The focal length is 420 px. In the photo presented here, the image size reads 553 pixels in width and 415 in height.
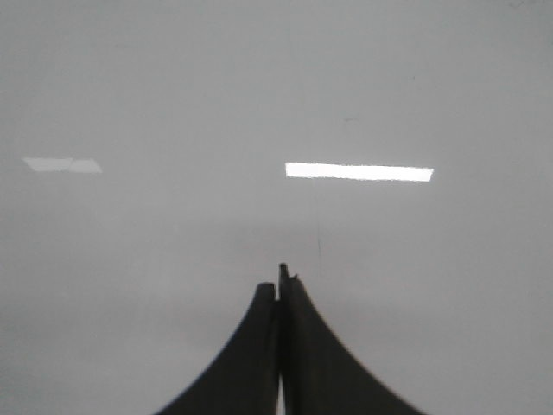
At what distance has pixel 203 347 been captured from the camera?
12.69 inches

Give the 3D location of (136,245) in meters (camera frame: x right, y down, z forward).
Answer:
(-0.106, 0.037, 0.330)

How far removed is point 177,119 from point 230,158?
0.052 meters

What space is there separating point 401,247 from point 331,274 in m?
0.054

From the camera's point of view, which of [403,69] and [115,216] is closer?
[403,69]

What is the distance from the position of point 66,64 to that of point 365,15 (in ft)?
0.770

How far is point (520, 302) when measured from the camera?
0.298 m

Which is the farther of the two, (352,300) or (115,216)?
(115,216)

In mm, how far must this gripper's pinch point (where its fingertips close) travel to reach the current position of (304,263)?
200

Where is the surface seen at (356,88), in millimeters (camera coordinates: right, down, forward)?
(61, -80, 314)

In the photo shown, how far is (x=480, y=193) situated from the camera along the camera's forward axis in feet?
0.993

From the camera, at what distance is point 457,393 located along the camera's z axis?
0.988ft

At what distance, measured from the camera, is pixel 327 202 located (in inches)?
12.37

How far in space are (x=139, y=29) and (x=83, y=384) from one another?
0.916ft

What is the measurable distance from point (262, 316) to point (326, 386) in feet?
0.088

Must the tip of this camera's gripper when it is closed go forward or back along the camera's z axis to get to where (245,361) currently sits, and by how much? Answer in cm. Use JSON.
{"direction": "back", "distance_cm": 4.1}

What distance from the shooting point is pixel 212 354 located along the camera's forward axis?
322 millimetres

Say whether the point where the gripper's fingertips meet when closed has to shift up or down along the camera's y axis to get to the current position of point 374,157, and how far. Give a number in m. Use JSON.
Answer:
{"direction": "up", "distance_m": 0.061}

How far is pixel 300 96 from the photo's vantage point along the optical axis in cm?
31.9

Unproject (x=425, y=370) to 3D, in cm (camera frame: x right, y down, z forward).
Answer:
(10.7, 12.2, 30.4)

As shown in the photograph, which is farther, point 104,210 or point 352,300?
point 104,210

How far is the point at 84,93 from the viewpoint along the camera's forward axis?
0.339 m

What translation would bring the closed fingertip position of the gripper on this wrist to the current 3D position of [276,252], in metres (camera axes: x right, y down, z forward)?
(-0.001, 0.009, 0.201)

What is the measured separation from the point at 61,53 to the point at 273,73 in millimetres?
171

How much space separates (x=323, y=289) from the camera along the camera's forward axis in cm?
31.3
